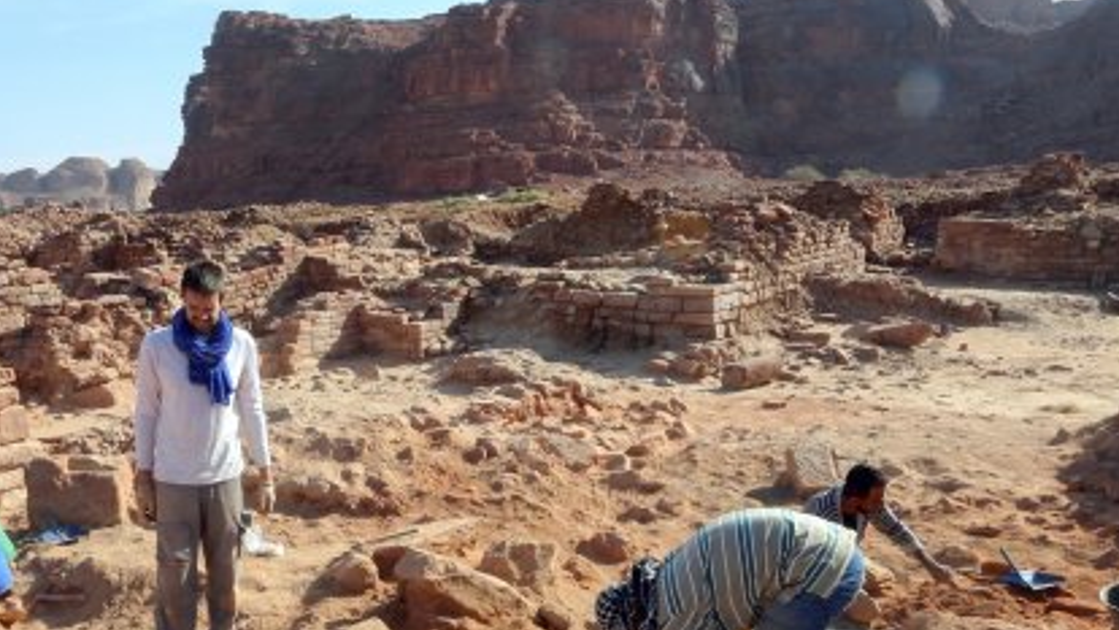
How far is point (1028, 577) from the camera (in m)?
4.758
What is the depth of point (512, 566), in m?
4.840
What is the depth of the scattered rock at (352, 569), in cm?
475.0
